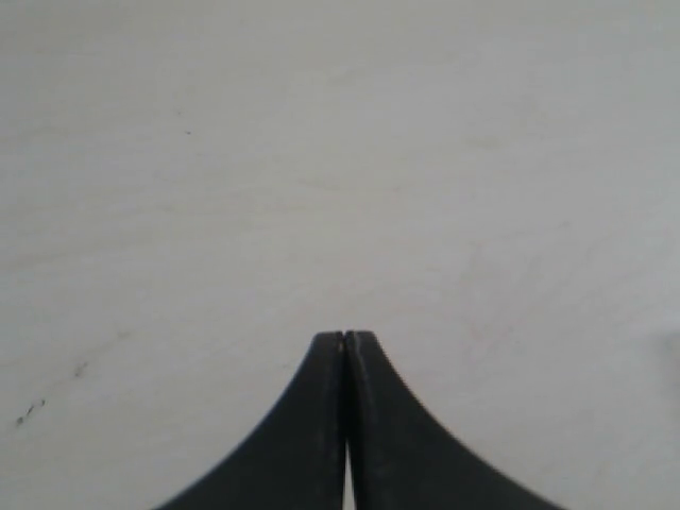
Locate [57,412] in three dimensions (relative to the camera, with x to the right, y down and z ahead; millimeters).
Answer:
(-118, 76, 222)

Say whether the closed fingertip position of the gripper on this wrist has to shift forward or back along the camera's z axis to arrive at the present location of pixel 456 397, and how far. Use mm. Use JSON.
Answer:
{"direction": "forward", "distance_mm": 107}

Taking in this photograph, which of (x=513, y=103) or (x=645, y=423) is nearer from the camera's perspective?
(x=645, y=423)

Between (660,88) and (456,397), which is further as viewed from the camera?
(660,88)

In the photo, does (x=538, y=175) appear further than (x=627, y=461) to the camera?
Yes

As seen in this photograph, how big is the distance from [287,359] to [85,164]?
0.485 feet

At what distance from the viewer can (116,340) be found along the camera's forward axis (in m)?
0.235

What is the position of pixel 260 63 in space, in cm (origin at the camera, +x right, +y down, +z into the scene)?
(-4.5, -9.7, 30.4)

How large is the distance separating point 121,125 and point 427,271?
180mm

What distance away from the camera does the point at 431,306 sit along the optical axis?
24.4 centimetres

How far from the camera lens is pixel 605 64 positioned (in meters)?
0.308

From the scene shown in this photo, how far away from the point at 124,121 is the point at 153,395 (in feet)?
0.484

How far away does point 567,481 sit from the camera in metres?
0.214

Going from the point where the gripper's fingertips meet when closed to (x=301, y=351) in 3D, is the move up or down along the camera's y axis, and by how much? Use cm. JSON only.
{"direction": "down", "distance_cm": 2.2}

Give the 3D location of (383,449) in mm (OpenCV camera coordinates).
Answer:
(6, 30, 71)

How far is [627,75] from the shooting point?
1.000 feet

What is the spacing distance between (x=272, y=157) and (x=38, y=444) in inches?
6.51

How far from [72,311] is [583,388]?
230 millimetres

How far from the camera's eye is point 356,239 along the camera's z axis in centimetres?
25.8

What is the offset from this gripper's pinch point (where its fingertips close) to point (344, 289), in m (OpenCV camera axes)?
(0.001, -0.004, 0.127)

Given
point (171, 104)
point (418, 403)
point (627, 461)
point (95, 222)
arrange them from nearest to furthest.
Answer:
point (418, 403)
point (627, 461)
point (95, 222)
point (171, 104)

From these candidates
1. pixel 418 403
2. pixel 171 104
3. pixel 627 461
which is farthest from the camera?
pixel 171 104

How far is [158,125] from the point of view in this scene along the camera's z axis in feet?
0.932

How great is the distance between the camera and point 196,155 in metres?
0.277

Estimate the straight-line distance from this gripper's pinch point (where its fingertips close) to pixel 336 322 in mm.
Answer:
121

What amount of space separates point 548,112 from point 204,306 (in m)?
0.212

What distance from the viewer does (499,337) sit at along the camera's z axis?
23.9 cm
